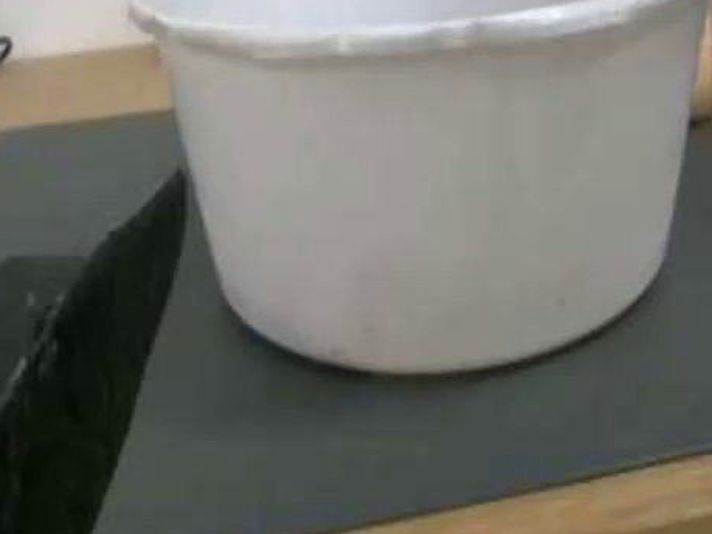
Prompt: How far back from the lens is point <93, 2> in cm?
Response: 79.2 cm.

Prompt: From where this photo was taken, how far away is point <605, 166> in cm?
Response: 24.2 cm.

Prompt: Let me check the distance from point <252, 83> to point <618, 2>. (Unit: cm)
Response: 10.9 cm.

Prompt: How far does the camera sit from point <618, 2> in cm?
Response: 21.1 cm.

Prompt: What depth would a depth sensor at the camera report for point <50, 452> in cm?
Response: 9.3 cm.

